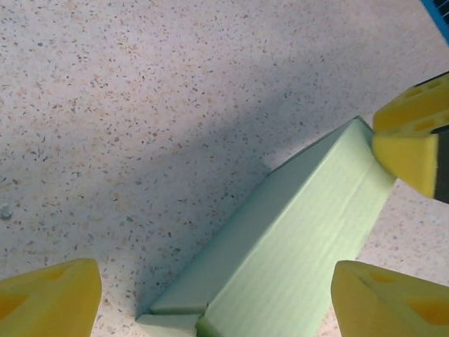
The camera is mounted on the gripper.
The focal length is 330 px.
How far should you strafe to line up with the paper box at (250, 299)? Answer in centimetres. 1.4 centimetres to the right
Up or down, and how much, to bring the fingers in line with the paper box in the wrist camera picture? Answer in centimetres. 3.2 centimetres down
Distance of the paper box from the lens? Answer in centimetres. around 12.4 centimetres
